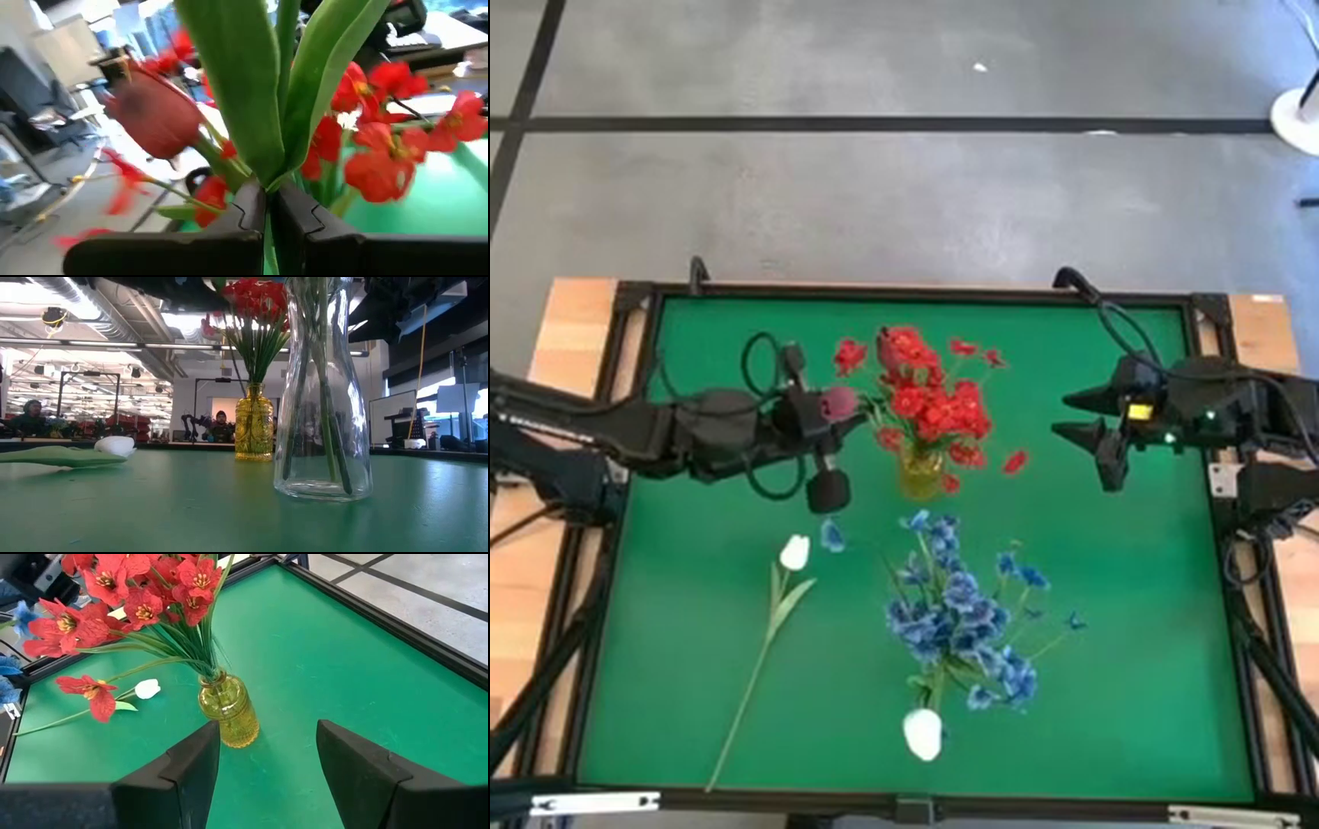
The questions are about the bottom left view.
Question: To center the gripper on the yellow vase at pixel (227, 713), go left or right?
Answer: left

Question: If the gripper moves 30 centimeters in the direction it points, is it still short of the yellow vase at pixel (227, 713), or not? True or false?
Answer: false

